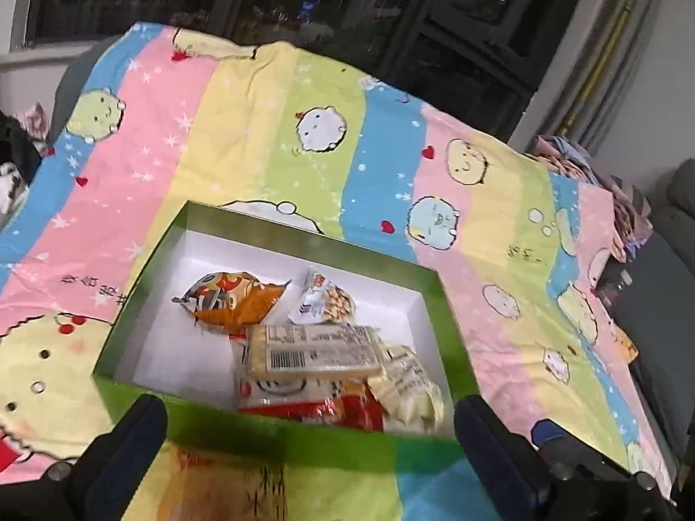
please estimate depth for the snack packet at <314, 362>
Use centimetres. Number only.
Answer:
25.0
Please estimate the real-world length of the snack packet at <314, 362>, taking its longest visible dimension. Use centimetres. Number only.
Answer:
10.8
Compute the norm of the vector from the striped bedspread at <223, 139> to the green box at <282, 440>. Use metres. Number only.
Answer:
0.391
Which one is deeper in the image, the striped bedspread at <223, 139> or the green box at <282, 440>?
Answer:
striped bedspread
